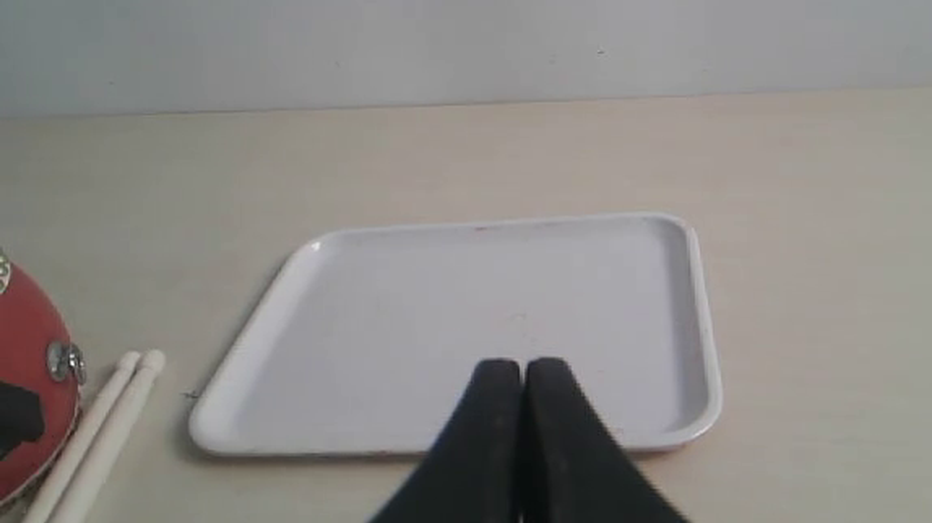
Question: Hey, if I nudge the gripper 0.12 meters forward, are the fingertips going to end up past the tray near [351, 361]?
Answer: No.

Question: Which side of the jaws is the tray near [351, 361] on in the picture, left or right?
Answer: Left.

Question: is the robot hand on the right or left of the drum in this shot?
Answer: Right.

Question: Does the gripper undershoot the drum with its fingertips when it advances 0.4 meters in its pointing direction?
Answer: No.

